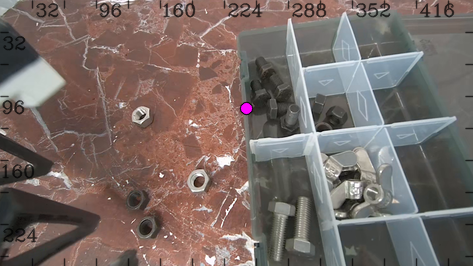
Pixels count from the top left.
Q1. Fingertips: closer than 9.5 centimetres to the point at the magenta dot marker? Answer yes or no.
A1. No.

